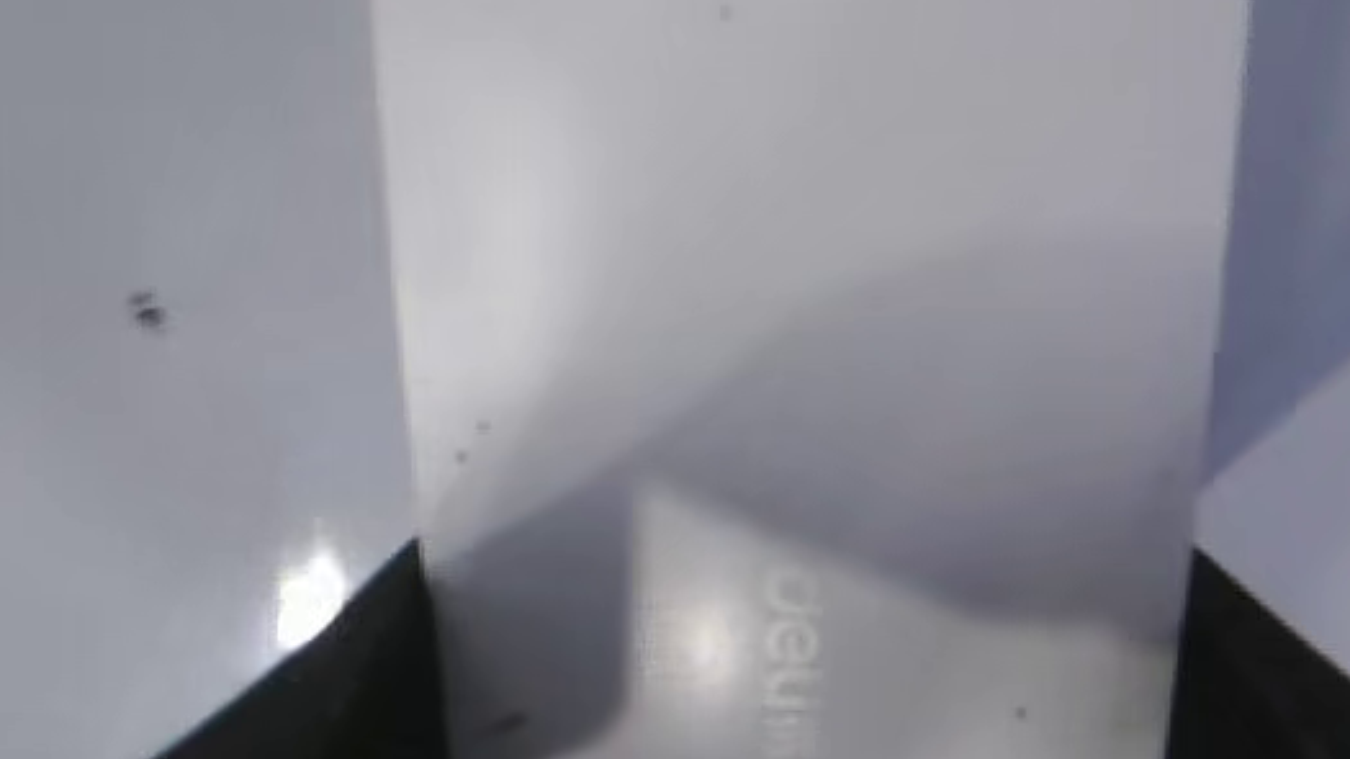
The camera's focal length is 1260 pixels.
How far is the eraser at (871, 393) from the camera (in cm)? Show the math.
Physical span ~ 6.0 cm
Edge pixels: (407, 393), (1209, 393)
Span in pixels = 1209 - 407 = 802 px
Distance from the camera = focal length * physical span / span in pixels = 1260 * 6.0 / 802 = 9.4 cm
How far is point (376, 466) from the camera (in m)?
0.136
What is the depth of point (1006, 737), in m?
0.103
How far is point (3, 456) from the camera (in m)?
0.133
